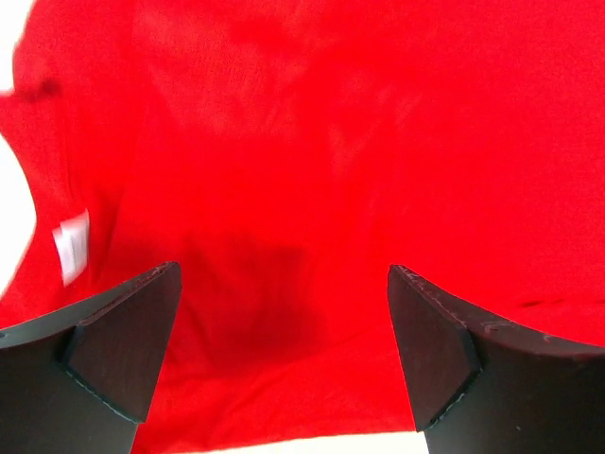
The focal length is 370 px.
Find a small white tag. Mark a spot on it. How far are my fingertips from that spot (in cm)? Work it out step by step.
Where the fingertips would meet: pixel (281, 272), depth: about 14.9 cm
Small white tag: pixel (70, 245), depth: about 19.5 cm
Ahead = object depth - fingertip depth = 19.5 - 14.9 = 4.6 cm
Right of the fingertips: about -11.4 cm
Down from the fingertips: about -0.9 cm
Total distance = sqrt(ahead^2 + right^2 + down^2) = sqrt(4.6^2 + (-11.4)^2 + (-0.9)^2) = 12.3 cm
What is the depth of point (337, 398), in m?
0.25
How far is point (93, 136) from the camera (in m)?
0.19
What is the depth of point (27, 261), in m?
0.20
